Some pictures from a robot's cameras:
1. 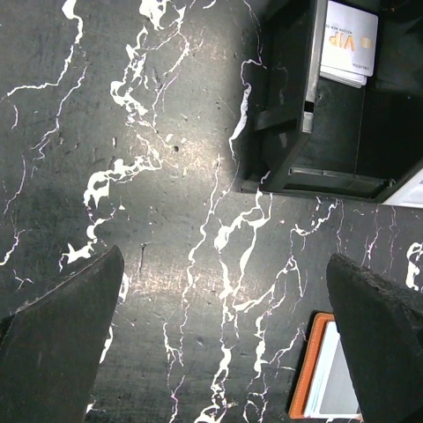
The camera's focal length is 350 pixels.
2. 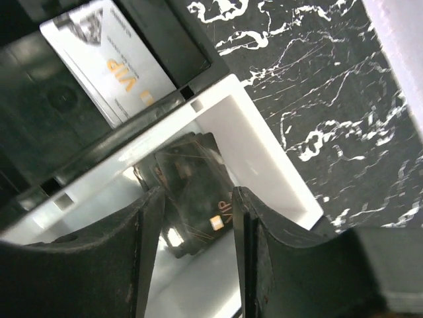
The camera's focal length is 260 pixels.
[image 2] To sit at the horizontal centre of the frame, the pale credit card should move right.
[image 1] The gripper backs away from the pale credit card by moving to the left.
